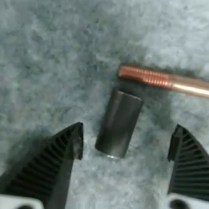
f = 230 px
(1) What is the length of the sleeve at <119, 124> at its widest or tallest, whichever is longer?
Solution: 3.5cm
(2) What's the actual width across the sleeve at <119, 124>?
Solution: 1.8cm
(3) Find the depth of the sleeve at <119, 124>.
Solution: 12.3cm
